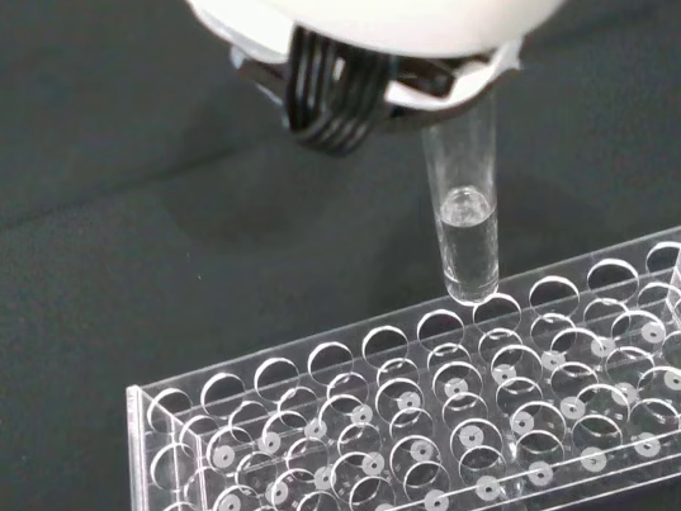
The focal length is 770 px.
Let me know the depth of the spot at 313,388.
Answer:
37.0 centimeters.
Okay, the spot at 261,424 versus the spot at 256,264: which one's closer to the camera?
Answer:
The spot at 261,424.
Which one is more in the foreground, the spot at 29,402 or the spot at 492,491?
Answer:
The spot at 492,491.
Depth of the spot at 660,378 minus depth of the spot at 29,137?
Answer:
-18.0 centimeters.
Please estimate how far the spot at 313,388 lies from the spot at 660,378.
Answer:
15.9 centimeters.
